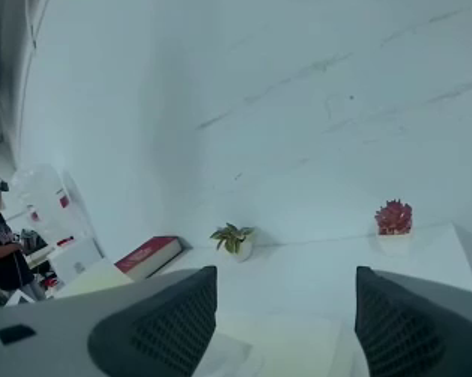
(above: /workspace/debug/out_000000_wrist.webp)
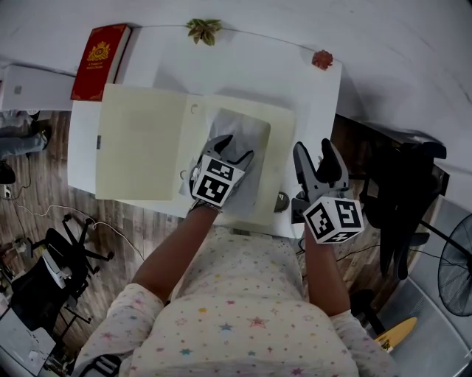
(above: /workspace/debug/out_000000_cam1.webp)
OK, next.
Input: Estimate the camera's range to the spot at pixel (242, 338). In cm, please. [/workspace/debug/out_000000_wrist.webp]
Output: approximately 30.0 cm
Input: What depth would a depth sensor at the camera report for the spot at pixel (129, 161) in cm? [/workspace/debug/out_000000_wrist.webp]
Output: approximately 72.5 cm
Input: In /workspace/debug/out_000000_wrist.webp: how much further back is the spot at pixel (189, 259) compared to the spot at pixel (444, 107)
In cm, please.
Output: approximately 42.0 cm
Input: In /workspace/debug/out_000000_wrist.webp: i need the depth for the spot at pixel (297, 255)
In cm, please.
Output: approximately 42.9 cm
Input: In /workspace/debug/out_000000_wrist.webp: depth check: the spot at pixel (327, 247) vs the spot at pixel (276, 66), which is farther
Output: the spot at pixel (327, 247)
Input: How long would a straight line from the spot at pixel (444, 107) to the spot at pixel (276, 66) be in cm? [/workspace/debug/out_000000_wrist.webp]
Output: approximately 27.4 cm
